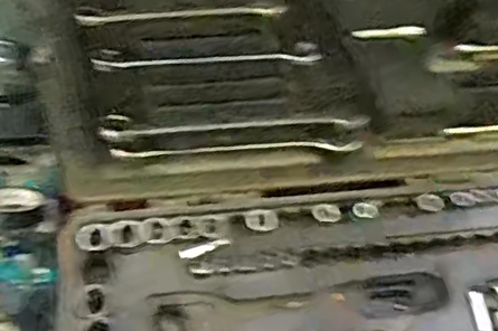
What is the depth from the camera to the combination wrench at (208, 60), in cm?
54.3
